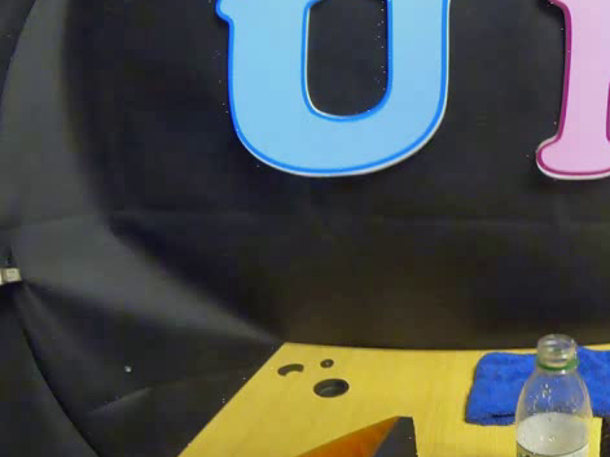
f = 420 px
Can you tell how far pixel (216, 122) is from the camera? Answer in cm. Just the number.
57.3

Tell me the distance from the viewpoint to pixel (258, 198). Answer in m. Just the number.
0.585

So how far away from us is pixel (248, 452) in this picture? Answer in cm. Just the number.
47.2

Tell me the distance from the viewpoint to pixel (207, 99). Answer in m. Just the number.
0.569

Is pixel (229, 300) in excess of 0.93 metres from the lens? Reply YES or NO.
NO

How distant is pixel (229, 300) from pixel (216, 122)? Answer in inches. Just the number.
12.2

